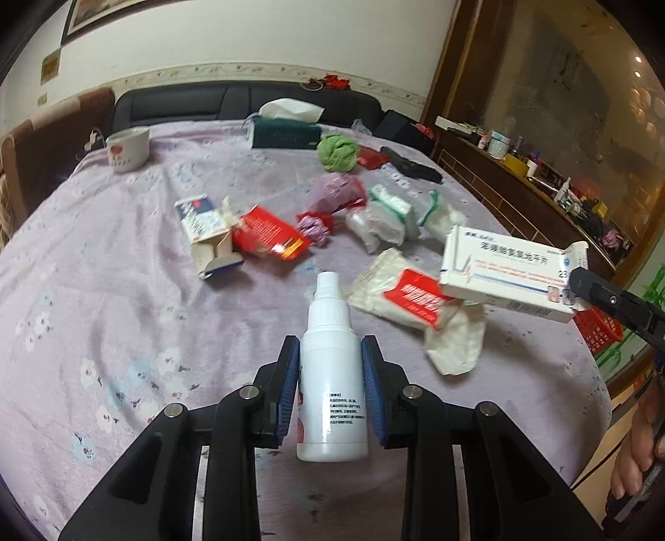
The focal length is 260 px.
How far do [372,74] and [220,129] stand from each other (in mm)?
1472

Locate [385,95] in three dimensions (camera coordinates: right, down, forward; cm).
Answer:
(38.9, -129.0, 145.2)

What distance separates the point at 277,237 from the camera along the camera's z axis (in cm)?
23.3

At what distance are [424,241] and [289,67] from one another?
166.0 cm

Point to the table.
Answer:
(104,311)

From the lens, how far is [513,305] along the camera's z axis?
13.8 cm

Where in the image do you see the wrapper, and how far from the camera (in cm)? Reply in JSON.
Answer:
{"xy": [411, 291], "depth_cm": 19.1}

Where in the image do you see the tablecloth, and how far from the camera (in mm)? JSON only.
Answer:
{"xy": [125, 311], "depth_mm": 150}

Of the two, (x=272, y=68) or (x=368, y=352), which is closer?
(x=368, y=352)

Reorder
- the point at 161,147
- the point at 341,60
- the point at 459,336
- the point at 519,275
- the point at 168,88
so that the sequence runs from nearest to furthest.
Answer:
the point at 519,275
the point at 459,336
the point at 161,147
the point at 168,88
the point at 341,60

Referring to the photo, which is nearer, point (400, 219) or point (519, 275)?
point (519, 275)

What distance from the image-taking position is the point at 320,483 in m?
0.108

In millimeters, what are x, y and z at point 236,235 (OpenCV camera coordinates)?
(-79, -34, 200)

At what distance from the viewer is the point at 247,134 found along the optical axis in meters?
0.491

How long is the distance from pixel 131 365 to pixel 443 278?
8.55 inches

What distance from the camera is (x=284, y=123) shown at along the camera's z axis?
0.443 meters

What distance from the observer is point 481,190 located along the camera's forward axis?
0.896m

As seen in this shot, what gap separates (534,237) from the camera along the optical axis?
66.5 cm

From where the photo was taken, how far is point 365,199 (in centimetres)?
26.4

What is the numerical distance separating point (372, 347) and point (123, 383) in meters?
0.158
